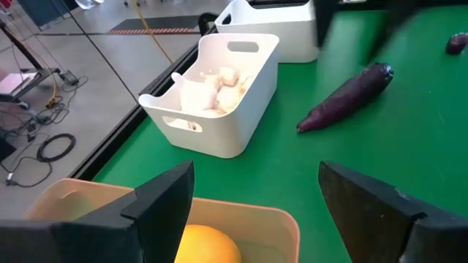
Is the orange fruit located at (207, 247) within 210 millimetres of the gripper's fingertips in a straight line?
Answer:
Yep.
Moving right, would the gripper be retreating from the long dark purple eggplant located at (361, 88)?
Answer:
Nope.
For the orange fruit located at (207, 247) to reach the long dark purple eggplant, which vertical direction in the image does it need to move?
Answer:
up
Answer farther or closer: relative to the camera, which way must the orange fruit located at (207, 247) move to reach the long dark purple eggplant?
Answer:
farther
